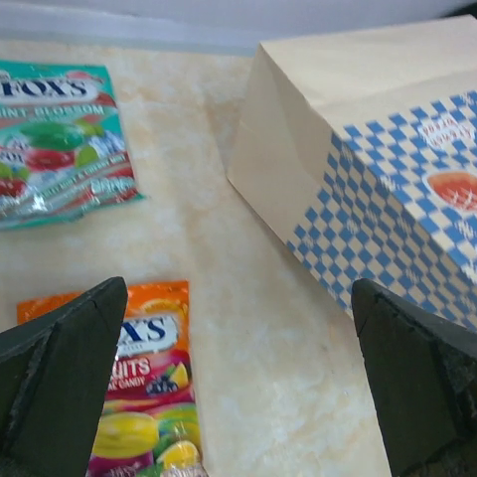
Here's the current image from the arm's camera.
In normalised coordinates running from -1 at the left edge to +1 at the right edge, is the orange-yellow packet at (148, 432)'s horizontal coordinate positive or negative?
Negative

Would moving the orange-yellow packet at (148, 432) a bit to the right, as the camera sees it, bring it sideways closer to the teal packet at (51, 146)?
No

